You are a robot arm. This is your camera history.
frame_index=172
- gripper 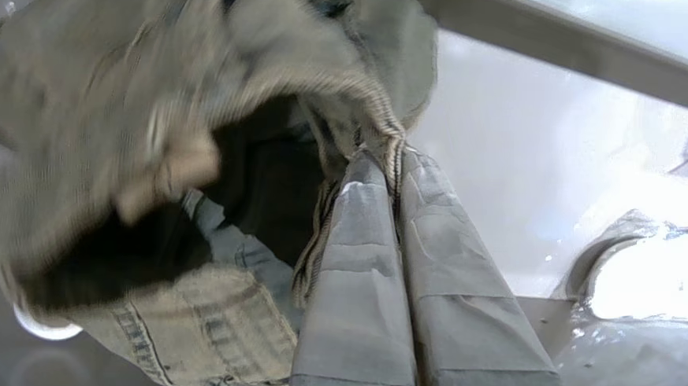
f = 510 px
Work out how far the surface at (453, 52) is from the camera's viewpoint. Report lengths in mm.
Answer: It's roughly 419 mm from the lens.
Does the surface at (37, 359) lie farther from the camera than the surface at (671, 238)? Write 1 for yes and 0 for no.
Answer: 0
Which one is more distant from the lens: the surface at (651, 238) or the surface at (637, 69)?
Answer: the surface at (651, 238)
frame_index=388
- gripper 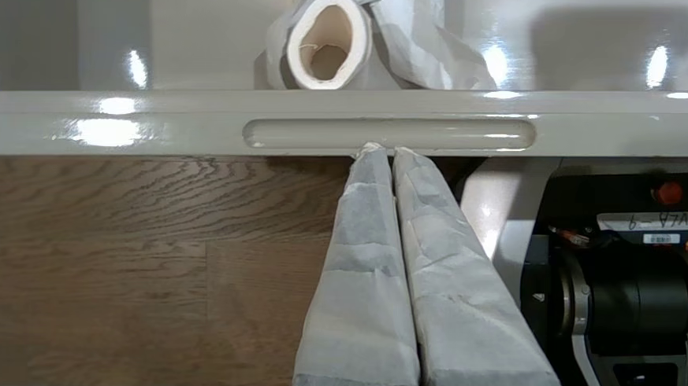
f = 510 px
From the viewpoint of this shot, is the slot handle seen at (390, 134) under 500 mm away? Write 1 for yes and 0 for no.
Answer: 1
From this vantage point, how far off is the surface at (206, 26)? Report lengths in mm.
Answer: The depth is 420 mm.
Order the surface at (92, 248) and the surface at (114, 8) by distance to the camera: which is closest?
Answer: It's the surface at (114, 8).
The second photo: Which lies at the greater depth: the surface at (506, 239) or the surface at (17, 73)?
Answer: The surface at (506, 239) is the more distant one.
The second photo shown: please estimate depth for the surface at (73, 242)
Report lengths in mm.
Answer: Looks like 837 mm.
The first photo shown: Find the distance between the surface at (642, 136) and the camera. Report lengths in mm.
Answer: Its depth is about 518 mm.
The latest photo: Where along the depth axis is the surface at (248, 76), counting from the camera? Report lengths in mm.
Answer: It's about 421 mm away.
